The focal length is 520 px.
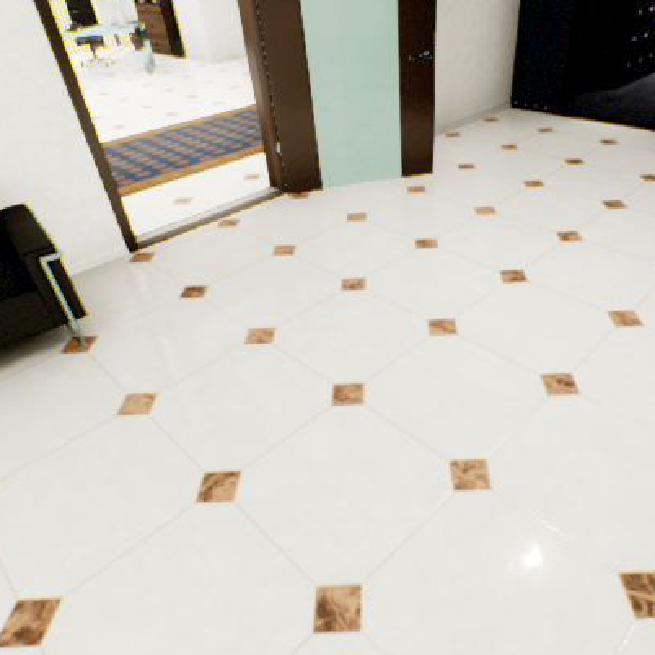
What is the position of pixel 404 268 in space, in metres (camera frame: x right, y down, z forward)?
(0.55, -0.41, 3.58)

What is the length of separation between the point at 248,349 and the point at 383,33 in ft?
11.8

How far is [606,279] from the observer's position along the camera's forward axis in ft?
10.5

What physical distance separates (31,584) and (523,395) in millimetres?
2167

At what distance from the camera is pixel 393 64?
515 centimetres

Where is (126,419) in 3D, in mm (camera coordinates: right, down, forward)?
(-963, 453, 2665)

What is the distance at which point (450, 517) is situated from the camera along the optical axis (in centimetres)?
198

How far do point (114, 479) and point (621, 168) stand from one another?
16.0ft

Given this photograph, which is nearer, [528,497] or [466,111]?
[528,497]

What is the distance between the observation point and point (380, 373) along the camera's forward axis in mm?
2716

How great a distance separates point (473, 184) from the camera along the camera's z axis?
4.67 m

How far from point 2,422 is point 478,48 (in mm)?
5827

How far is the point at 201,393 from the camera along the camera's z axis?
2.76 meters

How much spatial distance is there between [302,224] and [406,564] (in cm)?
303

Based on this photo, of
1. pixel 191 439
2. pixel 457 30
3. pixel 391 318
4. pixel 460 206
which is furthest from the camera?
pixel 457 30

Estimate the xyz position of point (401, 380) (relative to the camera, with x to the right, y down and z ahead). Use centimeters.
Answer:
(39, 27, 266)

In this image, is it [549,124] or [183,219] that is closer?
[183,219]

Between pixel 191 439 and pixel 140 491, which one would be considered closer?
pixel 140 491

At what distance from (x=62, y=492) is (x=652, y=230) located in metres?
4.04

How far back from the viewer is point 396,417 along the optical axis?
245 centimetres

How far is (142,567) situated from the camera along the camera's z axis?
2.00 m

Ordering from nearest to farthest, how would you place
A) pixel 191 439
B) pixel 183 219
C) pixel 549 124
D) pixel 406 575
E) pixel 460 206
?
pixel 406 575, pixel 191 439, pixel 460 206, pixel 183 219, pixel 549 124

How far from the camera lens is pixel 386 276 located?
352cm
